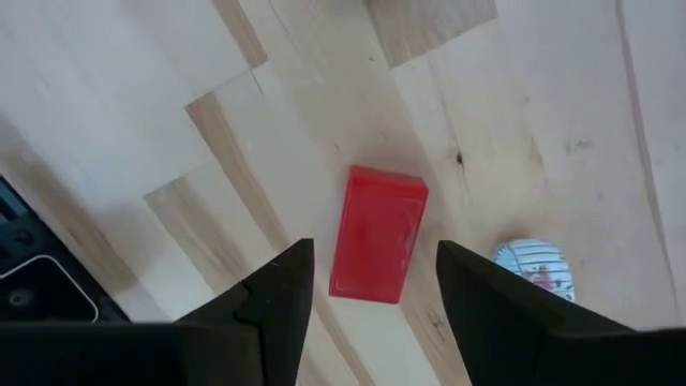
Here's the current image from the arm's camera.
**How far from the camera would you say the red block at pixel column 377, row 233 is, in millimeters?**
About 155 millimeters

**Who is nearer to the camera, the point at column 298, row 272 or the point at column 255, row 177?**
The point at column 298, row 272

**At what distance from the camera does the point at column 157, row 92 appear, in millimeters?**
About 151 millimeters

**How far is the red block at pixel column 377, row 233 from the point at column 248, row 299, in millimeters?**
About 94 millimeters

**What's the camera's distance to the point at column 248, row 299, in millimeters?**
About 67 millimeters

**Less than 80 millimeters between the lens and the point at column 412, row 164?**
No

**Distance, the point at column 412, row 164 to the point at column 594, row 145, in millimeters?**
About 81 millimeters

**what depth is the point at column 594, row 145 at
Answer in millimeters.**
About 154 millimeters

